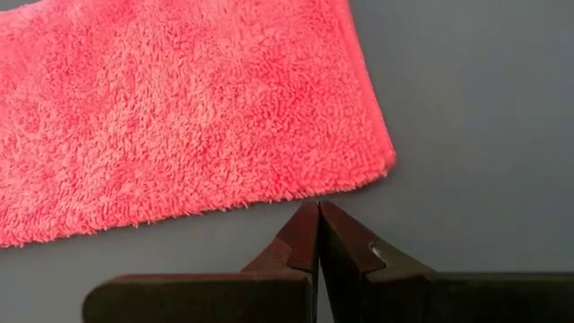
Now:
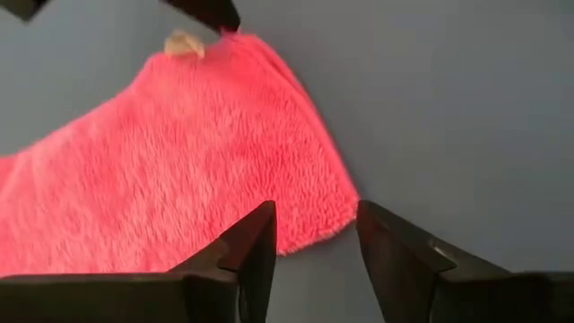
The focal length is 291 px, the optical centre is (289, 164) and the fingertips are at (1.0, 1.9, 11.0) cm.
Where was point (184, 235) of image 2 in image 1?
[170, 156]
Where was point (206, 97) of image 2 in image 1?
[236, 6]
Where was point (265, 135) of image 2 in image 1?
[296, 63]
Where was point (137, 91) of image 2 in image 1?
out of view
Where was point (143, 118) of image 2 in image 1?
[144, 13]
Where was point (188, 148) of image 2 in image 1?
[194, 58]
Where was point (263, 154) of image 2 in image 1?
[288, 82]
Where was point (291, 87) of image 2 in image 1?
[343, 16]
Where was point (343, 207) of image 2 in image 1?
[374, 159]
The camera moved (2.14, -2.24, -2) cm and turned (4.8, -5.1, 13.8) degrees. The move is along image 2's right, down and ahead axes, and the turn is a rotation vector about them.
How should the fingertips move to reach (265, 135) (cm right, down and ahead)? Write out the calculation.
In image 1: (296, 63)
Lens distortion: small
Without the rotation = (296, 63) rotated by (-4.8, 5.1, -13.8) degrees = (300, 87)
Disparity in y = 87 − 135 = -48 px
Pixels from centre = 87 − 164 = -77 px
Depth = (focal length × move down − pixels from centre × move ahead) ÷ disparity = (291 × (-2.24) − (-77) × (-2)) ÷ (-48) = (-651.84 − 154) ÷ (-48) = -805.84 ÷ (-48) = 16.8 cm
Right of the camera = (x − centre x) × depth ÷ focal length = (265 − 289) × 16.8 ÷ 291 = -1.4 cm
Down from the camera = (y − centre y) × depth ÷ focal length = (135 − 164) × 16.8 ÷ 291 = -1.7 cm
Offset = (right, down, depth) − fingertips = (-1.4, -1.7, 16.8) − (1.0, 1.9, 11.0) = (-2.4, -3.6, 5.8) cm
Is that point where the fingertips would close? no
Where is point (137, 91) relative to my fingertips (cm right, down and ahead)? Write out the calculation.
In image 1: out of view, so can't triangulate
Estimated depth ≈ 19.7 cm
Right of the camera = (x − centre x) × depth ÷ focal length = (137 − 289) × 19.7 ÷ 291 = -10.3 cm
Down from the camera = (y − centre y) × depth ÷ focal length = (91 − 164) × 19.7 ÷ 291 = -4.9 cm
Offset = (right, down, depth) − fingertips = (-10.3, -4.9, 19.7) − (1.0, 1.9, 11.0) = (-11.3, -6.8, 8.7) cm
Is that point where the fingertips would close? no
